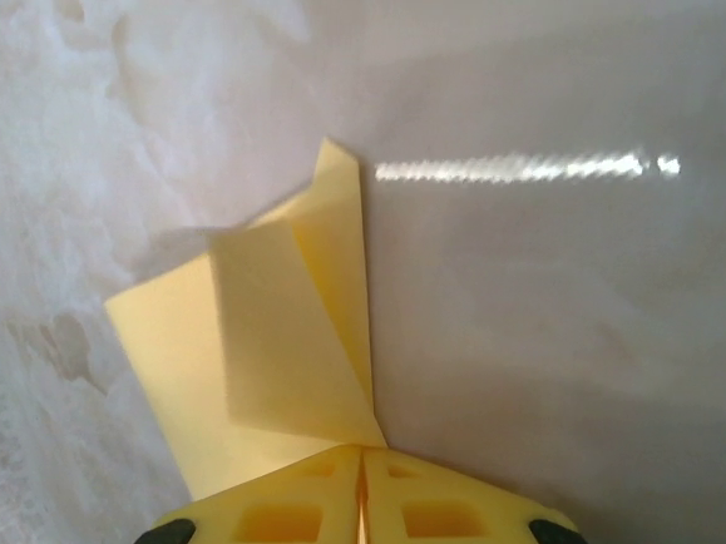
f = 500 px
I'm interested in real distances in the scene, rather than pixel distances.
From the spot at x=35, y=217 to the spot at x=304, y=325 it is 12 cm.
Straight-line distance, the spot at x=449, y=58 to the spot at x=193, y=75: 5 cm.
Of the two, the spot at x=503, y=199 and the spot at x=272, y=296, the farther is the spot at x=272, y=296.
